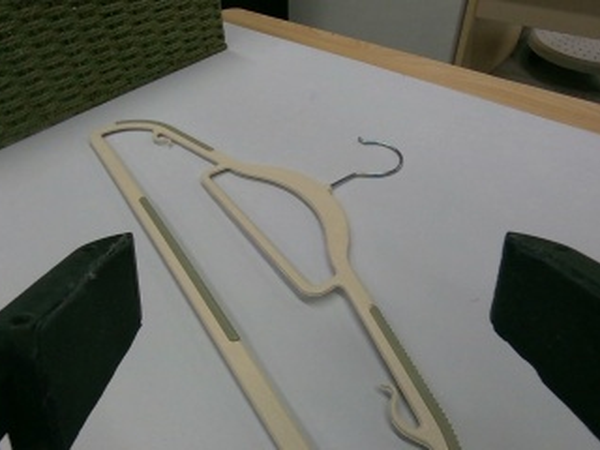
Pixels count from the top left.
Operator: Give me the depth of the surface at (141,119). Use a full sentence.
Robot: The camera depth at the surface at (141,119) is 0.404 metres.
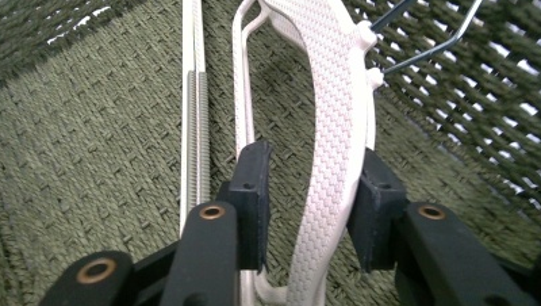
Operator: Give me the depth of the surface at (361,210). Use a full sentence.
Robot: The camera depth at the surface at (361,210) is 0.079 metres.
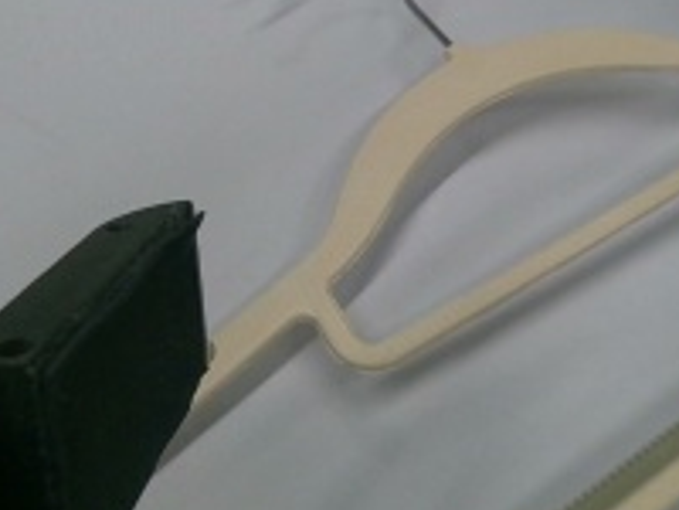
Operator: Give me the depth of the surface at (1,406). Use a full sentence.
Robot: The camera depth at the surface at (1,406) is 0.067 metres.
